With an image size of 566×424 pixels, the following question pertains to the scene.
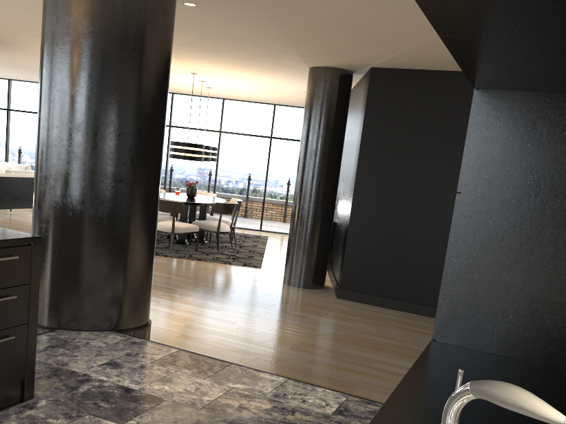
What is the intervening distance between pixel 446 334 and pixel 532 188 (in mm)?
531

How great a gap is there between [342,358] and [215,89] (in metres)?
7.57

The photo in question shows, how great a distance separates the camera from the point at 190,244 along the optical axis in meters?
10.1

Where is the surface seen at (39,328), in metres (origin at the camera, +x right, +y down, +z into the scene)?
(-1.73, 0.83, 4.20)

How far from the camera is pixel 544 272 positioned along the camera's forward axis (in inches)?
74.2

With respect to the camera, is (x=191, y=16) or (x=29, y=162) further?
(x=29, y=162)

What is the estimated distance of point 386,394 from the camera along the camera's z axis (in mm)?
4312

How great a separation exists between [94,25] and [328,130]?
13.0ft

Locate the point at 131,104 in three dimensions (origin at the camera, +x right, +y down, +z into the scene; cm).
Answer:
(-103, -73, 418)

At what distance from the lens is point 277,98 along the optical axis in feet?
38.9

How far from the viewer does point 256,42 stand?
646cm

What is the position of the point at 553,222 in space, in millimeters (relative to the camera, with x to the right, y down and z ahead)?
(815, 34, 1871)

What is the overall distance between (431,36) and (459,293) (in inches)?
152

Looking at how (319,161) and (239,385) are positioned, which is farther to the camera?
(319,161)

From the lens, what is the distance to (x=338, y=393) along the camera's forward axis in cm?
362

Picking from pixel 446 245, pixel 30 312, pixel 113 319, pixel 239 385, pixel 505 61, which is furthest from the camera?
pixel 446 245

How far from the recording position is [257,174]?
1331 cm

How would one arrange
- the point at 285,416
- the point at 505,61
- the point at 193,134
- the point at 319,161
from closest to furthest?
1. the point at 505,61
2. the point at 285,416
3. the point at 319,161
4. the point at 193,134

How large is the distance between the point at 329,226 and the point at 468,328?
19.1 feet

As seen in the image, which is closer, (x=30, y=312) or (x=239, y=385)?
(x=30, y=312)

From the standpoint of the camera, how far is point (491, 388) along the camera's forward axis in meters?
0.83

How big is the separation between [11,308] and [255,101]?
35.2ft

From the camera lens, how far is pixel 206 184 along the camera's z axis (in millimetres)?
13350
